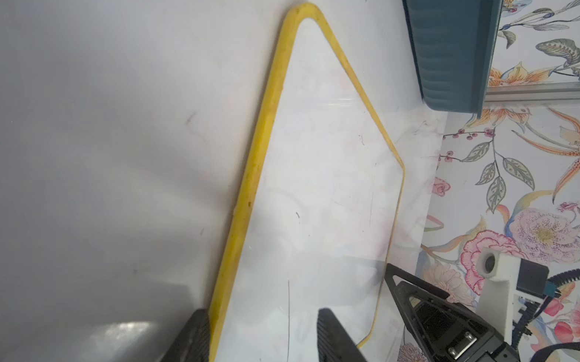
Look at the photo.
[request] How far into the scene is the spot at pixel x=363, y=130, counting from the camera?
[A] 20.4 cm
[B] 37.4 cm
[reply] A
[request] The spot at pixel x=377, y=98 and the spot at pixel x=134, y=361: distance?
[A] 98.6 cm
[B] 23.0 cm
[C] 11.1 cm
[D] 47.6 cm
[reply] B
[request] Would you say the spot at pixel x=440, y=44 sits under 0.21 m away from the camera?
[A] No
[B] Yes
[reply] A
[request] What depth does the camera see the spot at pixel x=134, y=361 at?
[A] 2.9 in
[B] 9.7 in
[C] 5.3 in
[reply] A
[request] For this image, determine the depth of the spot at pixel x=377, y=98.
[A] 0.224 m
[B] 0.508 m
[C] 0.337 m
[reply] A
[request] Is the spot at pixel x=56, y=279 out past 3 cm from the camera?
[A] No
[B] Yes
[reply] B
